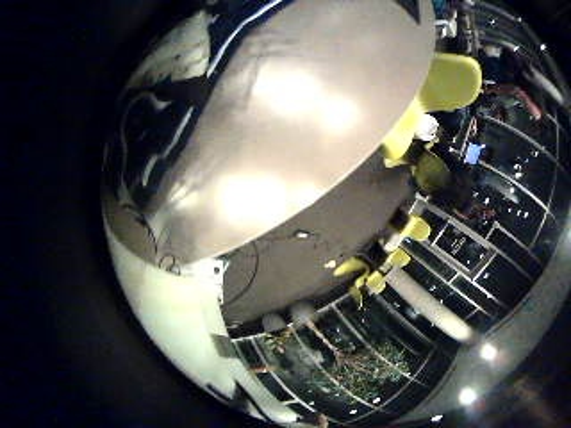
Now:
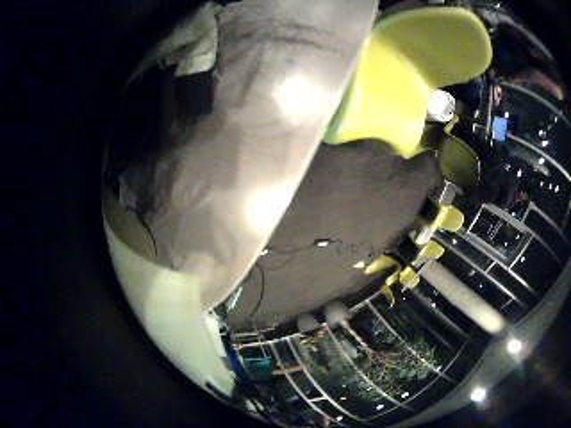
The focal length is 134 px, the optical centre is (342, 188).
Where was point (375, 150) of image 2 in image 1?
hidden
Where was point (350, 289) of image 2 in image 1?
[318, 291]
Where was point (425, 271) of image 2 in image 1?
[390, 278]
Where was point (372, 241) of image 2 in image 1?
[345, 242]
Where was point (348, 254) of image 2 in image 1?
[323, 251]
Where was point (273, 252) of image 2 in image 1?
hidden
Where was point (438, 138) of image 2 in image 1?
[417, 154]
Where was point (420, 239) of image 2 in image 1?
[388, 246]
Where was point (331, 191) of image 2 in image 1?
hidden
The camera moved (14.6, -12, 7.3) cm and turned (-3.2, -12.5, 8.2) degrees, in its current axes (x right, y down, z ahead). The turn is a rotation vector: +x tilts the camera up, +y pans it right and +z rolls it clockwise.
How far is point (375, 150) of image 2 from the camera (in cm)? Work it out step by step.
In image 1: hidden, so can't triangulate
Estimated depth ≈ 115.8 cm
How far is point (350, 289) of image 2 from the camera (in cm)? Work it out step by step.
In image 1: (318, 291)
Lens distortion: too large to triangulate
Estimated depth ≈ 238.2 cm
